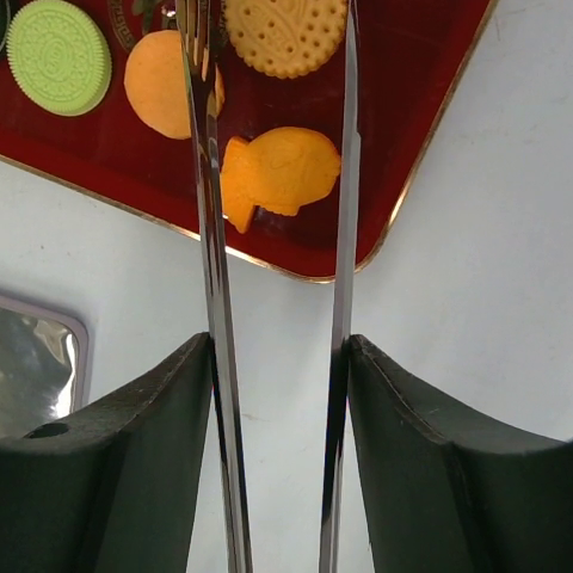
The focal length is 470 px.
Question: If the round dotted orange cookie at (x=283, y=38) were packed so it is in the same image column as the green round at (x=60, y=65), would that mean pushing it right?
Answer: No.

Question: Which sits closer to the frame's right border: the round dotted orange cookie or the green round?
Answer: The round dotted orange cookie.

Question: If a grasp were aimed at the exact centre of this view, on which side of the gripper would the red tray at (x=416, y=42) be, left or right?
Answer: Right.

